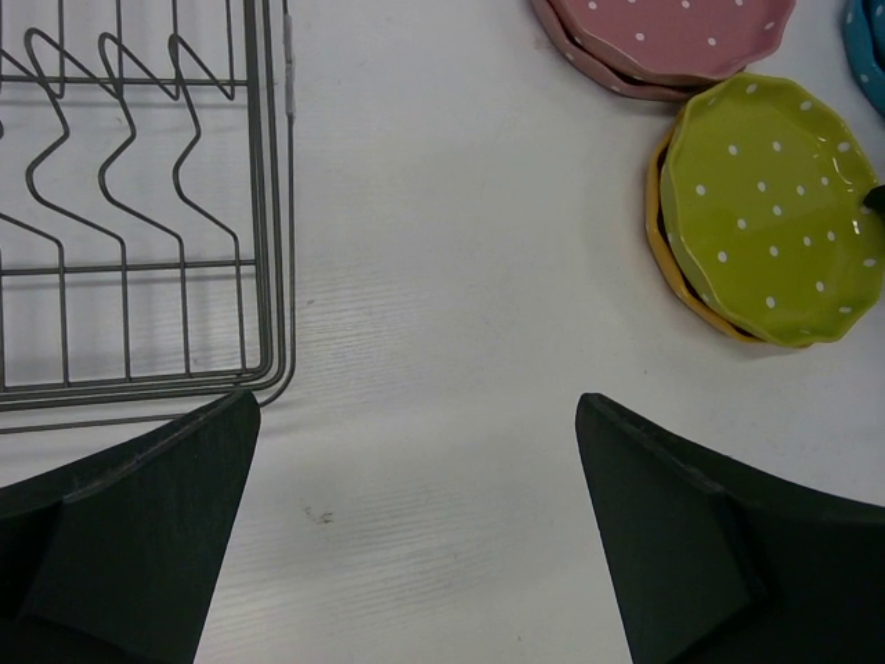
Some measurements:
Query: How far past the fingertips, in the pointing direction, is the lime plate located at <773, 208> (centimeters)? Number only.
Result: 23.0
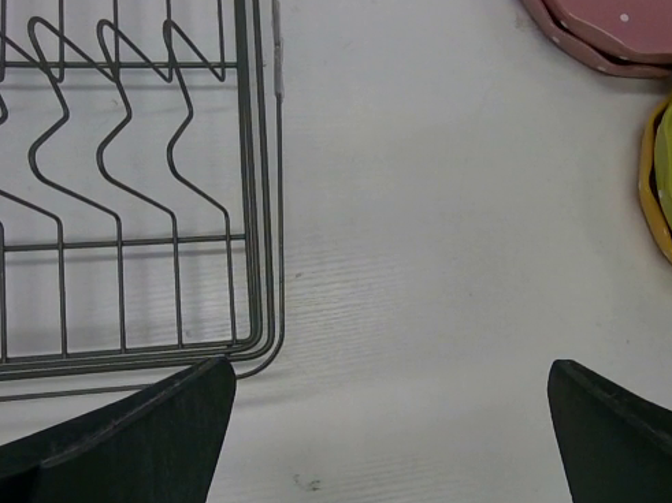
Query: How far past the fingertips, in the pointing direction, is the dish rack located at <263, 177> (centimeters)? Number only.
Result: 19.9
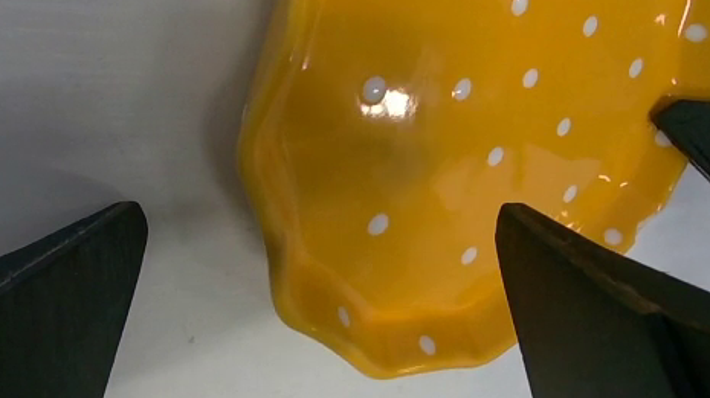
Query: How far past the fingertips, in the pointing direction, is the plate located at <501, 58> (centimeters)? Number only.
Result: 5.6
